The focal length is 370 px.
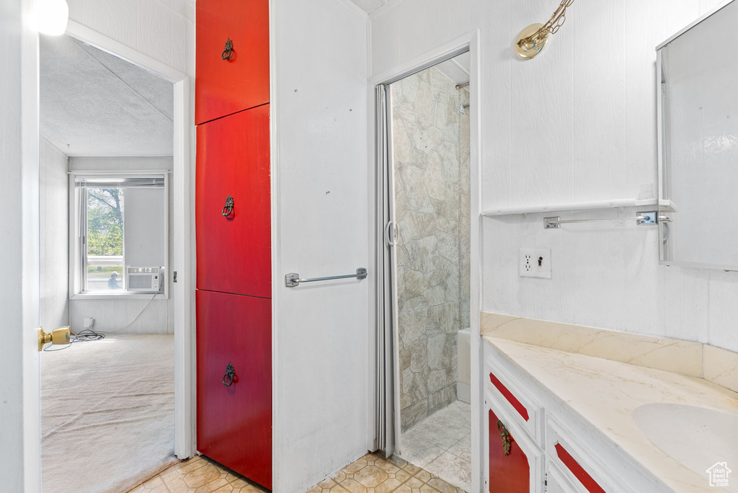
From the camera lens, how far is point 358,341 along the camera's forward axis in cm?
201

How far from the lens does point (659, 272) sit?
1173mm

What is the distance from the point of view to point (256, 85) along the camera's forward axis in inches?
66.5

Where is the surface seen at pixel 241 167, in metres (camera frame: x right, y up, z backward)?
(-0.61, 0.38, -1.76)

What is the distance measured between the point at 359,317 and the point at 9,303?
1.51 meters

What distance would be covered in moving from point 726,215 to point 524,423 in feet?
2.60

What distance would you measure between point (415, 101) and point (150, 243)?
4199 mm

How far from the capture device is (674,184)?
1115 millimetres

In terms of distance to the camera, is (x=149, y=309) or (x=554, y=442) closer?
(x=554, y=442)

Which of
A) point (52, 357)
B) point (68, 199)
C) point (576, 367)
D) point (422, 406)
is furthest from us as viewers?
point (68, 199)

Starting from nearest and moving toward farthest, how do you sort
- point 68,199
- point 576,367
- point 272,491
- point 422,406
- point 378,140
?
point 576,367
point 272,491
point 378,140
point 422,406
point 68,199

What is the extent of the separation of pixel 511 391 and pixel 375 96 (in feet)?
5.26

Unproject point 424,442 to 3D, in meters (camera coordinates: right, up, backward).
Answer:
(0.32, -1.15, -2.17)

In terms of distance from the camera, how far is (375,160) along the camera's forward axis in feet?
6.70

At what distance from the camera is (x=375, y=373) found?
206cm

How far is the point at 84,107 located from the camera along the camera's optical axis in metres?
3.46

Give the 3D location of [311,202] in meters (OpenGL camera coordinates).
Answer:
(-0.27, 0.21, -1.77)

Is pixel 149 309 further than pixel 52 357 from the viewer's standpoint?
Yes

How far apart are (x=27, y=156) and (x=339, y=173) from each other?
1318 mm

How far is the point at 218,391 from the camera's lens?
1.89 m

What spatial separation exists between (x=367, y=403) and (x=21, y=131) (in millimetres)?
1842

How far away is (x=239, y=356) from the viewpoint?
178 centimetres

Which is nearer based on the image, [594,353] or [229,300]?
[594,353]
